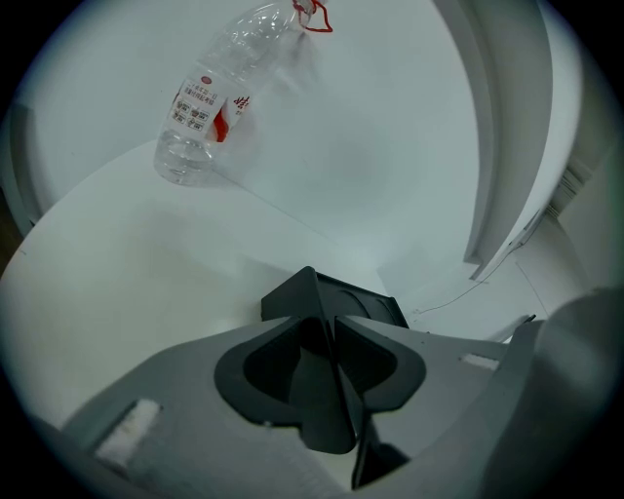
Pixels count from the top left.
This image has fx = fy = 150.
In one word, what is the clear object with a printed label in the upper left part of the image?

Bottle

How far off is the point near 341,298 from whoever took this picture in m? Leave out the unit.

0.14

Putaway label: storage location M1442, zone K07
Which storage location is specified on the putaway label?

The specified storage location is M1442.

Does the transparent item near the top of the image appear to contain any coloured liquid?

No, no coloured liquid is visible inside it.

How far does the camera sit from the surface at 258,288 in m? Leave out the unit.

0.16

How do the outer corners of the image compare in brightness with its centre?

The outer corners are much darker than the centre of the image.

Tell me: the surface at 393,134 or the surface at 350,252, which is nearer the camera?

surface at 393,134

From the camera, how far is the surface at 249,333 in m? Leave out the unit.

0.07

